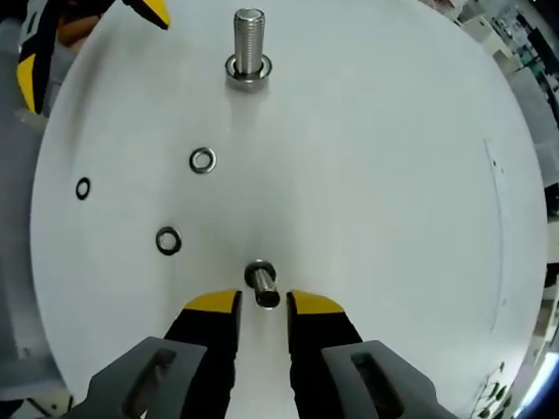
Side to side, the width of the small steel washer at (201, 152) is about 2 cm.
The range from the camera to the small steel washer at (201, 152) is 15 cm.
